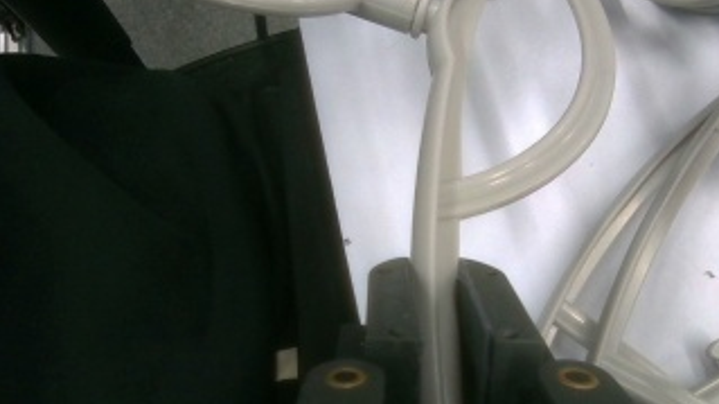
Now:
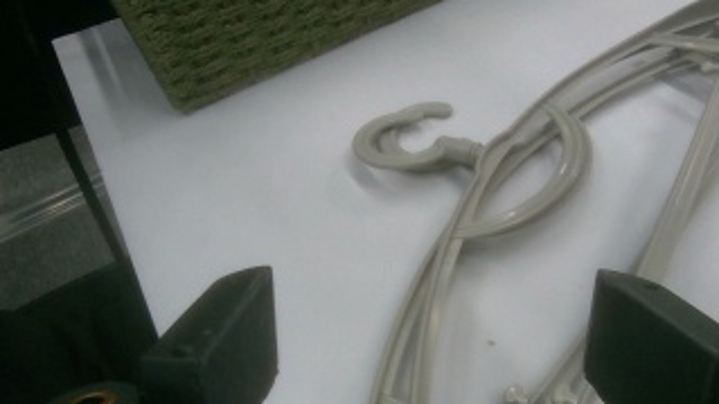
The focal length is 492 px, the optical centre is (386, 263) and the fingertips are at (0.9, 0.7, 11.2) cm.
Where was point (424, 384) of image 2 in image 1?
[623, 309]
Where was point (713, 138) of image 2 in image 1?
out of view
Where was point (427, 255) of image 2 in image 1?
[673, 136]
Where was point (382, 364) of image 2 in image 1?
[575, 264]
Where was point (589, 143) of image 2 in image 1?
out of view
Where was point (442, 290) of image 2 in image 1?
[681, 195]
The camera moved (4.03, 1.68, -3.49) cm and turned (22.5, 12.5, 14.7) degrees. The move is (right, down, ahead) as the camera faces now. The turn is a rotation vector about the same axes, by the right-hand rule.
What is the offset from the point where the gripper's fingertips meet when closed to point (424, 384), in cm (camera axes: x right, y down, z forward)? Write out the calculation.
In image 1: (623, 309)
Lens distortion: small
With the camera's turn undone = (623, 309) rotated by (-22.5, -12.5, -14.7) degrees = (546, 455)
Parallax in x = 546 − 424 = 122 px
Pixels from centre = 546 − 386 = 160 px
Depth = (focal length × move right − pixels from centre × move ahead) / parallax = (492 × 4.03 − 160 × (-3.49)) / 122 = (1982.76 − (-558.4)) / 122 = 2541.16 / 122 = 20.8 cm
Right of the camera = (x − centre x) × depth / focal length = (424 − 386) × 20.8 / 492 = 1.6 cm
Down from the camera = (y − centre y) × depth / focal length = (384 − 263) × 20.8 / 492 = 5.1 cm
Offset = (right, down, depth) − fingertips = (1.6, 5.1, 20.8) − (0.9, 0.7, 11.2) = (0.7, 4.4, 9.6) cm
If I closed now, would that point be between the fingertips? no
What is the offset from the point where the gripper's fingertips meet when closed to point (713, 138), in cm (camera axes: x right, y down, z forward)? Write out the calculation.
In image 1: out of view, so can't triangulate
Estimated depth ≈ 26.2 cm
Right of the camera ≈ 17.6 cm
Down from the camera ≈ -6.7 cm
Offset = (right, down, depth) − fingertips = (17.6, -6.7, 26.2) − (0.9, 0.7, 11.2) = (16.7, -7.4, 15.0) cm
If I closed now, would that point be between the fingertips? no
